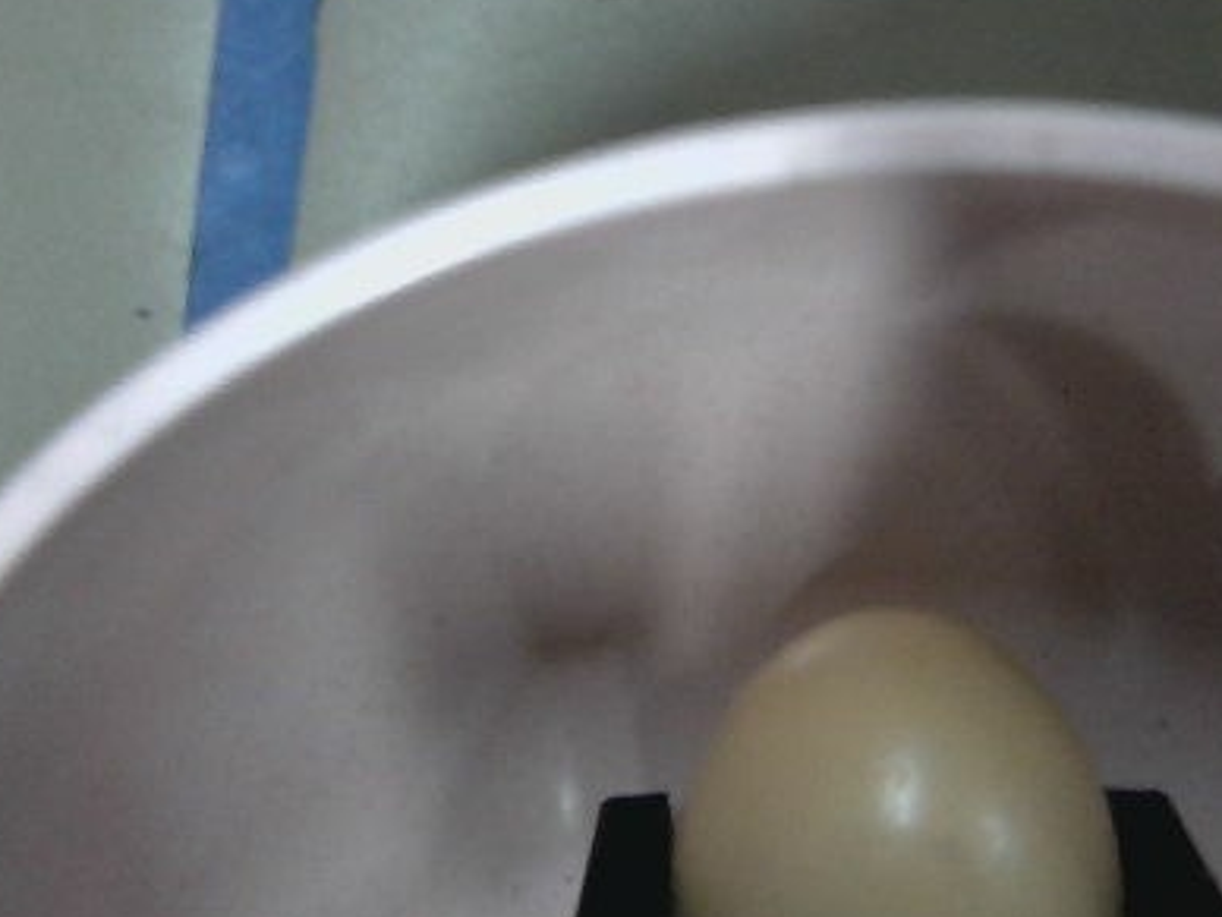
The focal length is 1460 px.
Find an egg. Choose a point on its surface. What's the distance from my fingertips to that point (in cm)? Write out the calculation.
Where the fingertips would meet: pixel (880, 886), depth ≈ 16.0 cm
Egg: pixel (896, 842), depth ≈ 11.9 cm
Forward = object depth - fingertip depth = 11.9 - 16.0 = -4.1 cm
Right of the fingertips ≈ -0.2 cm
Down from the fingertips ≈ -1.8 cm
Distance = √(forward² + right² + down²) = √((-4.1)² + (-0.2)² + (-1.8)²) = 4.5 cm
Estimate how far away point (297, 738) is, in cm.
13.0
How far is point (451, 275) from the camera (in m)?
0.08
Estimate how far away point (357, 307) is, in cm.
7.4
